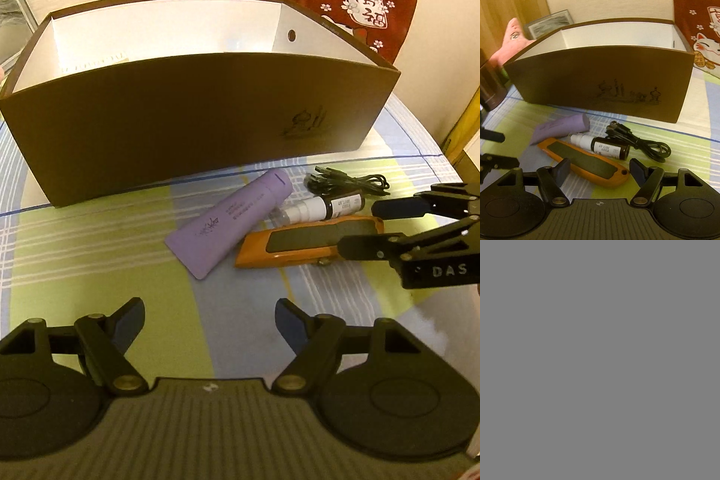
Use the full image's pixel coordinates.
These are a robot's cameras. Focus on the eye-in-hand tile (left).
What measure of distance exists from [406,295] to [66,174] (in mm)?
310

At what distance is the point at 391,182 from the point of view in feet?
0.975

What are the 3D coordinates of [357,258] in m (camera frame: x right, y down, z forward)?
(0.086, 0.013, 0.191)

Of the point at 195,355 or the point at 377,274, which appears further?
the point at 377,274

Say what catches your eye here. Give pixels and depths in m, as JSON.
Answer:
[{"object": "brown box", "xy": [188, 121], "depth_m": 0.188}, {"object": "purple tube", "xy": [233, 218], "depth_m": 0.212}]

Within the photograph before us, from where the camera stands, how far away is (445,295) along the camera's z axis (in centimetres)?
23.1

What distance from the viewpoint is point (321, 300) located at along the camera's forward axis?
20.9cm

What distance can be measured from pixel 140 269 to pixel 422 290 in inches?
10.24

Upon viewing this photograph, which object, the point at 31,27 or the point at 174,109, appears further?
the point at 31,27

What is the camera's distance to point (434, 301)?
0.225m

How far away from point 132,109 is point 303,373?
0.175 metres

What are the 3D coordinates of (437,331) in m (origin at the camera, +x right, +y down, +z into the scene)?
(0.193, 0.088, 0.209)

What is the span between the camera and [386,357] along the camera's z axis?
67 millimetres

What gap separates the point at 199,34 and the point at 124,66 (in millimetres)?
282

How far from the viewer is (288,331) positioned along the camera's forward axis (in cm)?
11.9

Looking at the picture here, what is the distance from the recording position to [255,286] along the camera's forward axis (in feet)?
0.678

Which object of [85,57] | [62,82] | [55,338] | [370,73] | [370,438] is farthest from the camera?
[85,57]

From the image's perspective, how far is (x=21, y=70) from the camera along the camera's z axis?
0.137 m
